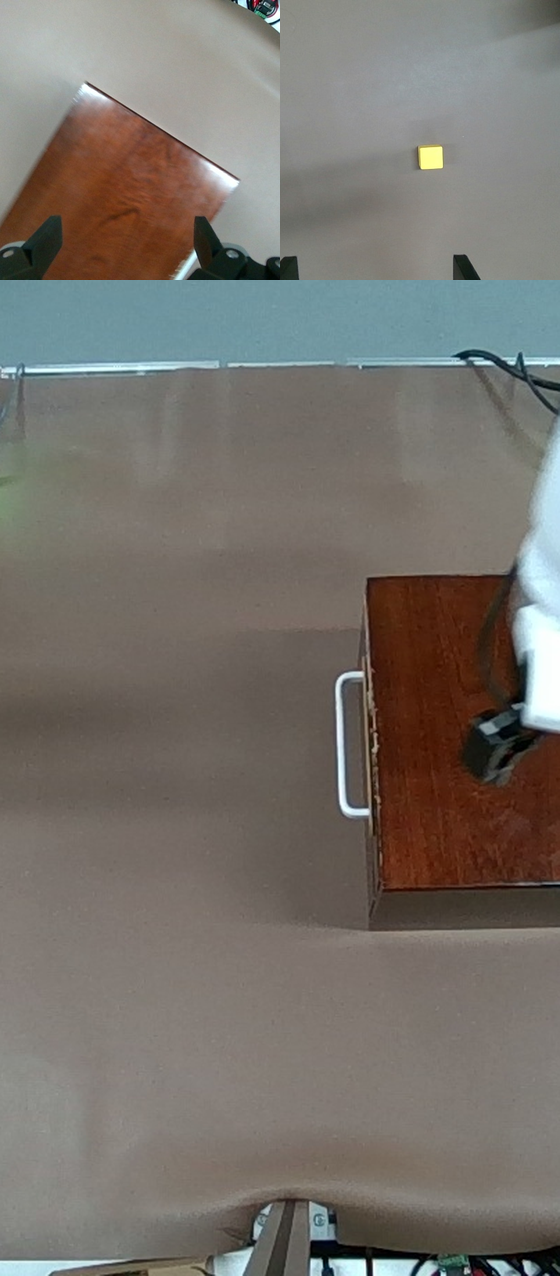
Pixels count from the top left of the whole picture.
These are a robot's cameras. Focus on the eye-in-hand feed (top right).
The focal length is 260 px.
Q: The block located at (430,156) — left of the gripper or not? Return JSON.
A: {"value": false}
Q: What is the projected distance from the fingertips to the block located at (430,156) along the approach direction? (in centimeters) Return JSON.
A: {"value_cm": 43.0}
